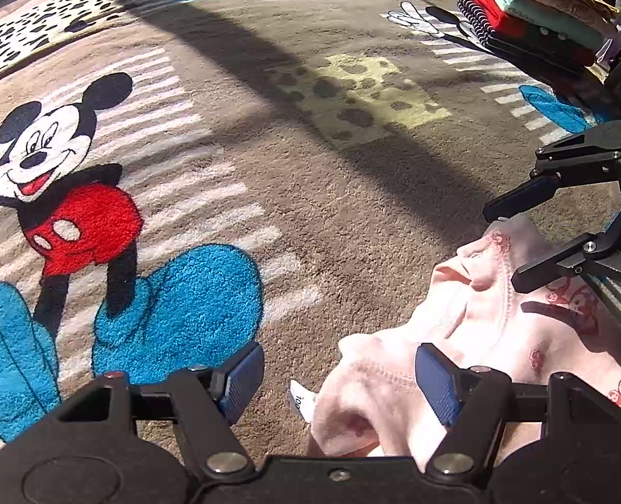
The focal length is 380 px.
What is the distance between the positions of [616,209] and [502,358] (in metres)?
0.268

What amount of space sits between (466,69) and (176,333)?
42.3 centimetres

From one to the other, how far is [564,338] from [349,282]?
0.446 feet

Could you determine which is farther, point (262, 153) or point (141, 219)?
point (262, 153)

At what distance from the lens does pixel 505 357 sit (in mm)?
180

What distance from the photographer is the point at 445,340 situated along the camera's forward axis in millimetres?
197

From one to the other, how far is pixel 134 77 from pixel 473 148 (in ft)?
1.109

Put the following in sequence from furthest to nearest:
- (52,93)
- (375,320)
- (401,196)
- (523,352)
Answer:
(52,93)
(401,196)
(375,320)
(523,352)

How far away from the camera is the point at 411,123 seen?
32.6 cm

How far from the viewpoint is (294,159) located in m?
0.281

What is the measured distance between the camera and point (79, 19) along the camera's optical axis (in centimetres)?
43.2

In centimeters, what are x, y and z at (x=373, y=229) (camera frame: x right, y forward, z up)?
(4.2, 25.2, 1.5)

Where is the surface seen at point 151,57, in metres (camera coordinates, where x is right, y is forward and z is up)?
(-0.176, 0.352, 0.210)

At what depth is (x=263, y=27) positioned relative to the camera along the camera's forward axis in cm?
40.4

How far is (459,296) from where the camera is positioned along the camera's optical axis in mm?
212

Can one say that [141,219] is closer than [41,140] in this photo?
Yes

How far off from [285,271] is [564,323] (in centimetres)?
17.3

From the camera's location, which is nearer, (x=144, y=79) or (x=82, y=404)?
(x=82, y=404)

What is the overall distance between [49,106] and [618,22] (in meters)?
0.894

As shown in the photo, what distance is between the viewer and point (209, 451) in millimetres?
61

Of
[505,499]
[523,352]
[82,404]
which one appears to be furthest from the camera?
[523,352]

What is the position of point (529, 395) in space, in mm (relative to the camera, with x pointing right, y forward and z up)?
(56, 82, -37)

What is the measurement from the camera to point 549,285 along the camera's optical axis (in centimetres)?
20.2
